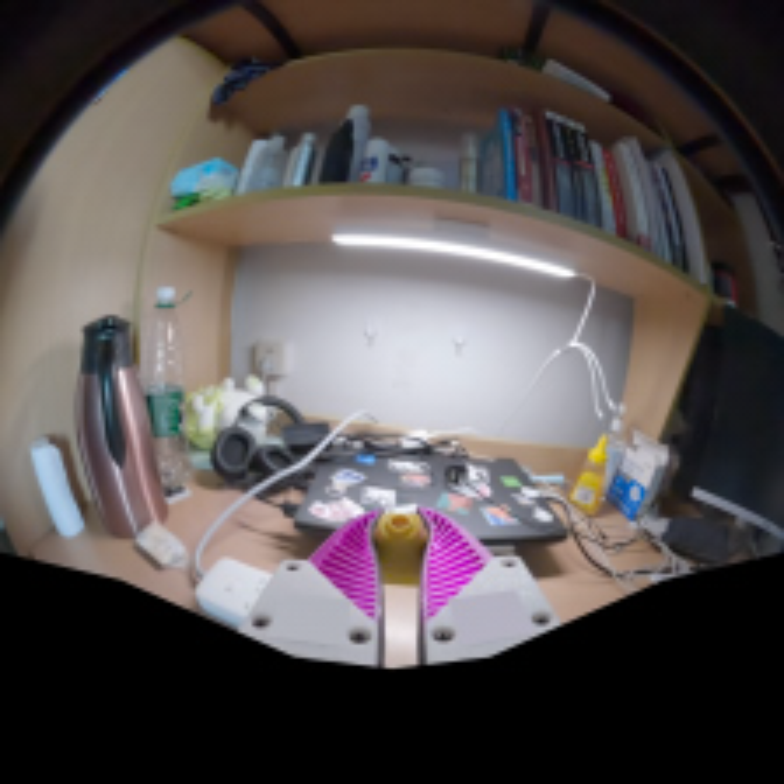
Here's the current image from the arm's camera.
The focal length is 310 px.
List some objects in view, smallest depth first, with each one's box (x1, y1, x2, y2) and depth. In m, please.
1. yellow glue bottle: [374, 511, 427, 584], 0.124 m
2. white power strip: [196, 556, 273, 630], 0.219 m
3. book: [536, 112, 556, 210], 0.326 m
4. book: [574, 122, 602, 228], 0.338 m
5. blue tissue pack: [172, 158, 238, 200], 0.352 m
6. clear plastic bottle: [140, 287, 189, 494], 0.363 m
7. black laptop with stickers: [294, 455, 567, 546], 0.402 m
8. yellow glue bottle: [570, 434, 606, 514], 0.450 m
9. black headphones: [210, 396, 304, 490], 0.471 m

